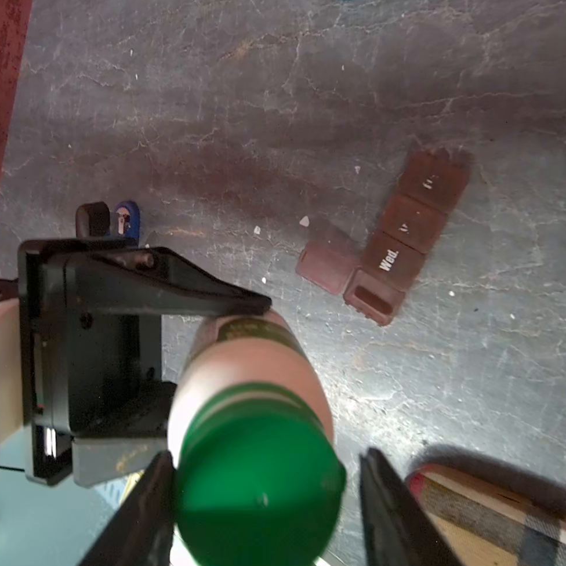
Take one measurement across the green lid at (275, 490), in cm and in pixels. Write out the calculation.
True span ≈ 3.6 cm
Edges: (178, 468), (339, 506)
Apparent span = √((339 − 178)² + (506 − 468)²) = 165 px
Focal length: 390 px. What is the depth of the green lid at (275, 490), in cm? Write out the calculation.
Distance from the camera = focal length × true span ÷ apparent span = 390 × 3.6 ÷ 165 = 8.5 cm
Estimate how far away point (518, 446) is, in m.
0.257
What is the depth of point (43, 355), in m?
0.164
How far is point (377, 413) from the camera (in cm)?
30.4
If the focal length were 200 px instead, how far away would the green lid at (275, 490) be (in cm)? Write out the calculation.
Distance from the camera = focal length × true span ÷ apparent span = 200 × 3.6 ÷ 165 = 4.4 cm
